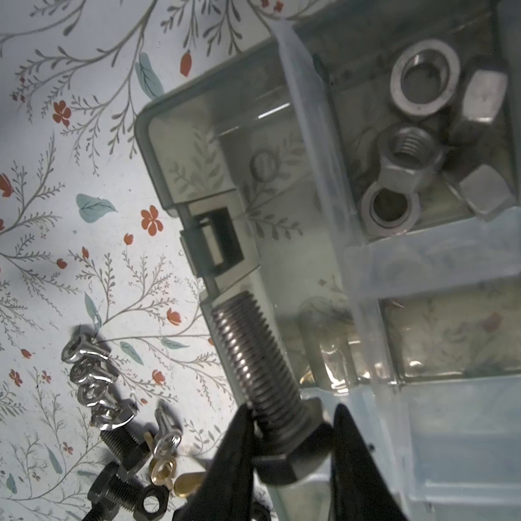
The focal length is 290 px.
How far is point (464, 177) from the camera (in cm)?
10.1
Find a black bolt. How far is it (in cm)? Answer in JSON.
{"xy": [131, 451], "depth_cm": 22.6}
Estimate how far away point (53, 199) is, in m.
0.20
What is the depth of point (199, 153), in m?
0.14
